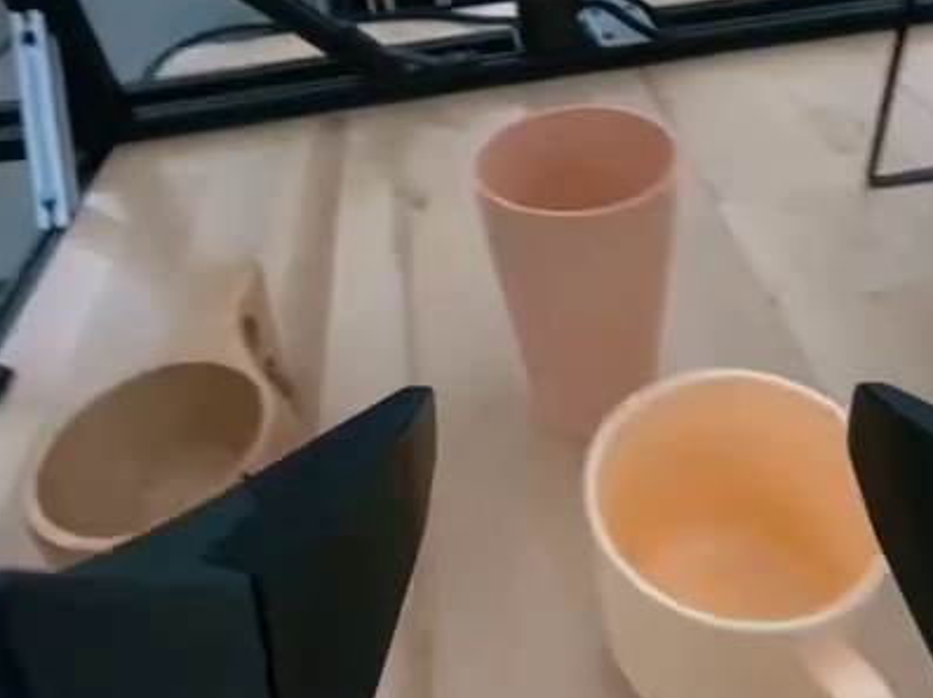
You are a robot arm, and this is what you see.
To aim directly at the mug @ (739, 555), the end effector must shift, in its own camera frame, down.
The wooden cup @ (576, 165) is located 9 inches from the end effector's fingertips.
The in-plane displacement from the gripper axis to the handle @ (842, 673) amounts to 2 inches to the right and 4 inches down.
